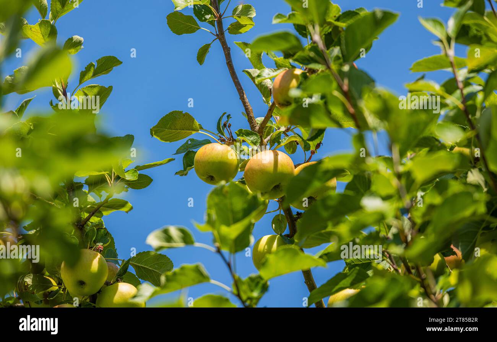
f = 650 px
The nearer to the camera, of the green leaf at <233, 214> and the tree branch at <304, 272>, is the green leaf.
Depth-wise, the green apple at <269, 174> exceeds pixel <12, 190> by eighteen inches.
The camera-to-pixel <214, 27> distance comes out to fifty inches.
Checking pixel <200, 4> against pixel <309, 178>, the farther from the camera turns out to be pixel <200, 4>.
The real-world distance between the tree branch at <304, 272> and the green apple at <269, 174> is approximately six inches.
